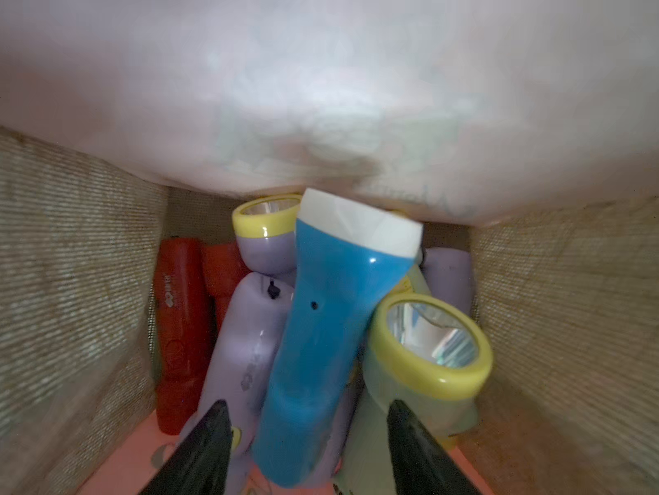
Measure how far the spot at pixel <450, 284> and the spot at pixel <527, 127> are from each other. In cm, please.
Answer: 12.0 cm
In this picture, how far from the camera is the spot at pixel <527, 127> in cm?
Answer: 7.8 cm
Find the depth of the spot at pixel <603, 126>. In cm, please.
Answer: 7.1 cm
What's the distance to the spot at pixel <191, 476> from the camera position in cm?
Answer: 6.1 cm
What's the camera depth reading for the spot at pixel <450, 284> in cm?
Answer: 18.3 cm
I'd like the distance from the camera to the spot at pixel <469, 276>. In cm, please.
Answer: 18.1 cm
